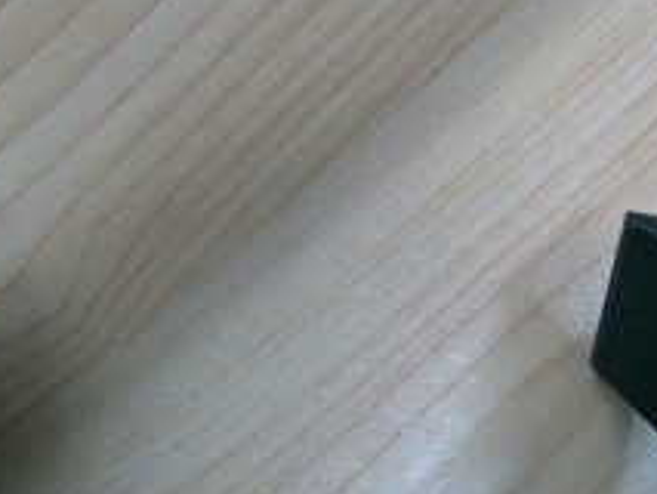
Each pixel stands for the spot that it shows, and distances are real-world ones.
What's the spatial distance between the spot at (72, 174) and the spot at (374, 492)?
2.7in
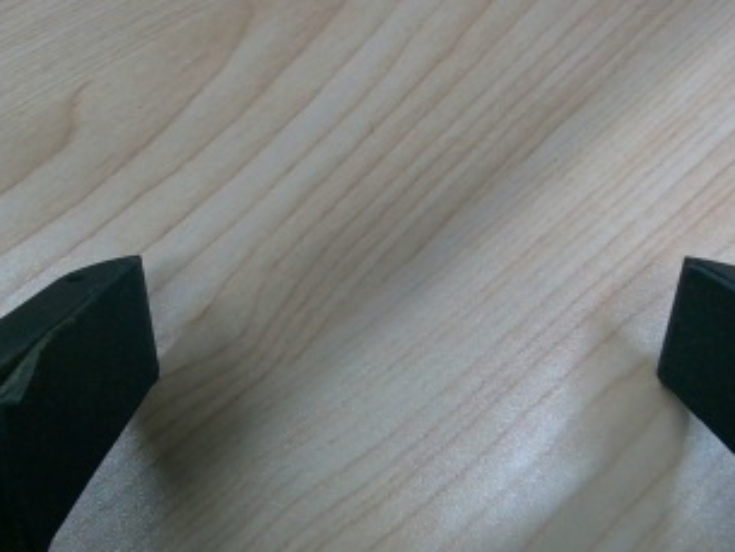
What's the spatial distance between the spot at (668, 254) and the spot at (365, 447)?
3.0in
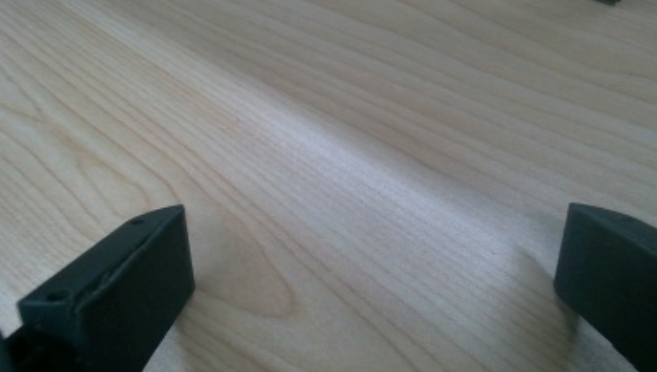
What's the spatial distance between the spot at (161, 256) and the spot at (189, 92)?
4.1in
